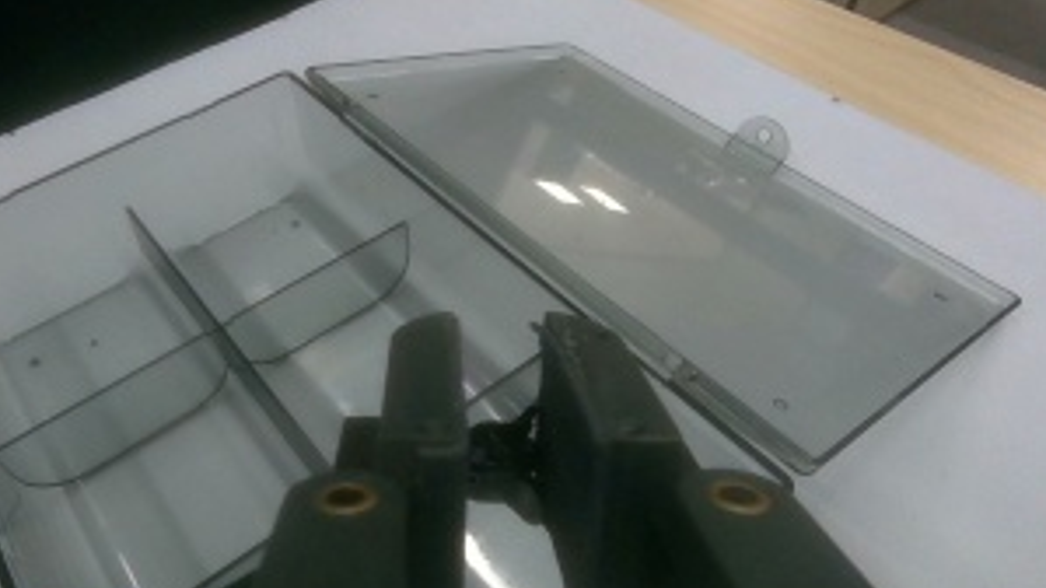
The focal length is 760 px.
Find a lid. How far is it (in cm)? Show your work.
Location: (673, 236)
Edge pixels: (449, 59), (911, 388)
Size in the image = √((911 - 449)² + (388 - 59)²) = 567 px
Real size ≈ 18.3 cm
Depth = focal length × real size / size in the image = 760 × 18.3 / 567 = 24.5 cm
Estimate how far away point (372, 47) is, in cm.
32.5
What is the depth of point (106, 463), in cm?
20.1
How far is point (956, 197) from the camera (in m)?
0.249
